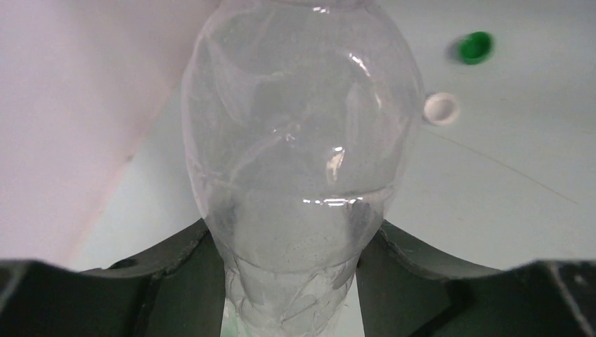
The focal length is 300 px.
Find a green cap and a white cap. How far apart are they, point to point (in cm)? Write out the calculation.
Green cap: at (476, 43), depth: about 29.7 cm
White cap: at (441, 107), depth: about 30.2 cm
Difference in the image plane: about 7.0 cm
Depth difference = 30.2 - 29.7 = 0.5 cm
Straight-line distance = sqrt(difference in the image plane^2 + depth difference^2) = sqrt(7.0^2 + 0.5^2) = 7.0 cm
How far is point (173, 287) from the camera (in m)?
0.07
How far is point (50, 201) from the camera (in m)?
0.58
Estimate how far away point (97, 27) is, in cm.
49.3
